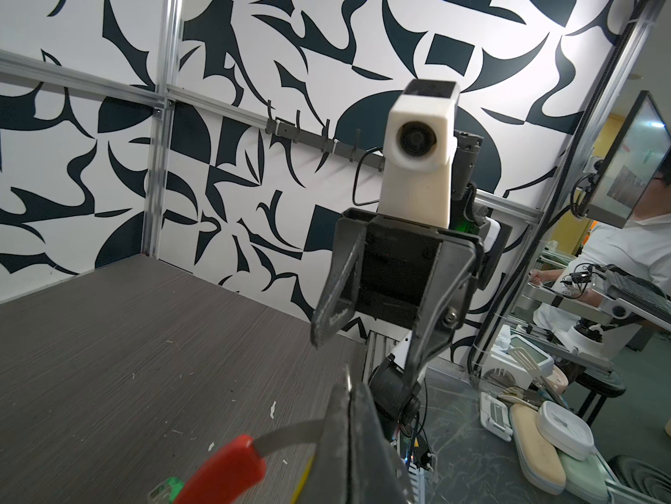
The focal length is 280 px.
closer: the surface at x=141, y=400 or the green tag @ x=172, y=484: the green tag @ x=172, y=484
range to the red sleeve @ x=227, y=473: 103 mm
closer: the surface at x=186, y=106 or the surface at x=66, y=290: the surface at x=66, y=290
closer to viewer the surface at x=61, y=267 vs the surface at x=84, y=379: the surface at x=84, y=379
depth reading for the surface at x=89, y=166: 678 mm
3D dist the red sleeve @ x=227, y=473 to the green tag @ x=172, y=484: 400 mm
